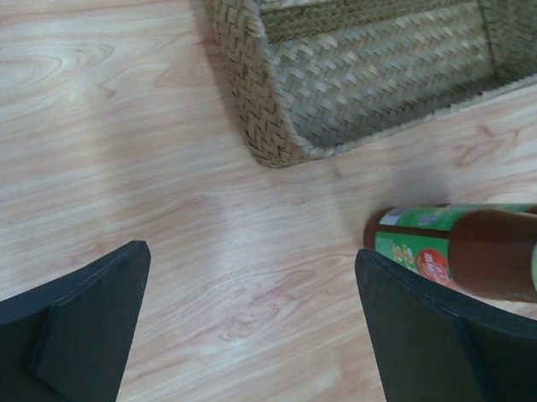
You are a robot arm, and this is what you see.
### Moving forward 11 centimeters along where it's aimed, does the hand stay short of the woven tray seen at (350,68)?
yes

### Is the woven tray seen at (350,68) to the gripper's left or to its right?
I'm going with right.

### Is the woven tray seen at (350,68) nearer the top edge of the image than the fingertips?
Yes.

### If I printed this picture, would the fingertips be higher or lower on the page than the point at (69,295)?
In the picture, the fingertips appear higher than the point at (69,295).

